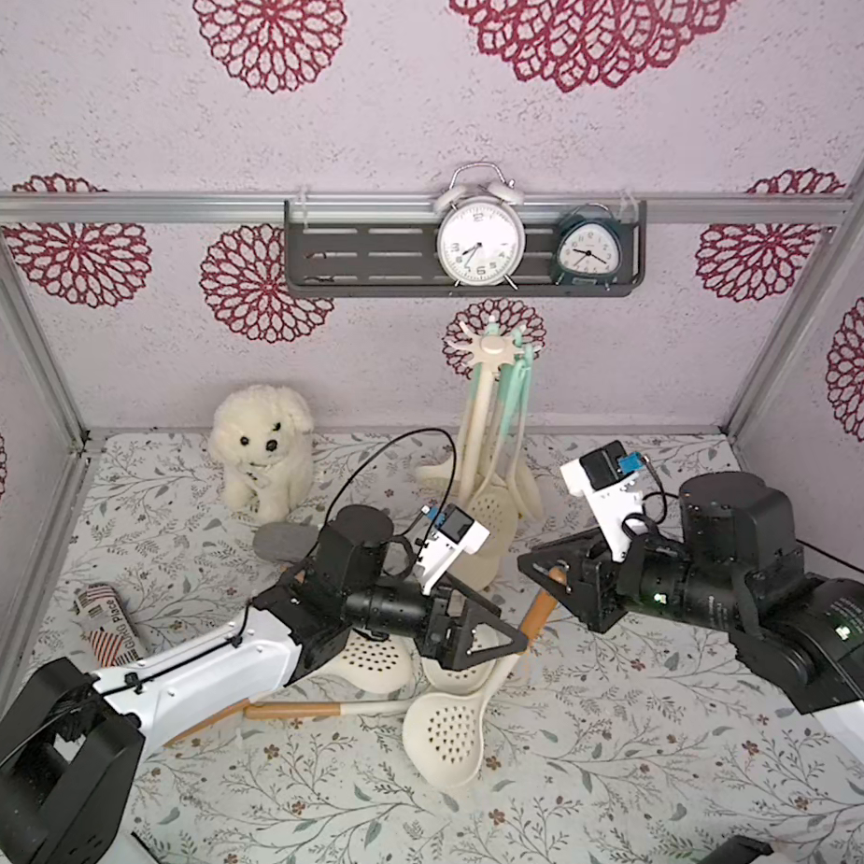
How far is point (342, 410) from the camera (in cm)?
126.1
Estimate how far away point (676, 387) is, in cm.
122.2
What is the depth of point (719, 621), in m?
0.515
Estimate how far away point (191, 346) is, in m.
1.141
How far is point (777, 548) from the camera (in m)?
0.470
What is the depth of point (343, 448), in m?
1.215
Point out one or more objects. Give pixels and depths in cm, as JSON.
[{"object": "white plush dog toy", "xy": [260, 442], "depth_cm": 98.1}]
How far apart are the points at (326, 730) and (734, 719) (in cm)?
53.3
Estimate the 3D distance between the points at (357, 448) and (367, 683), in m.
0.446
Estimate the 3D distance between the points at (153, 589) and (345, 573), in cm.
50.5
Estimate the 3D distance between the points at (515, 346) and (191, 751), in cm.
63.4
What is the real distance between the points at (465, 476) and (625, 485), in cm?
37.1
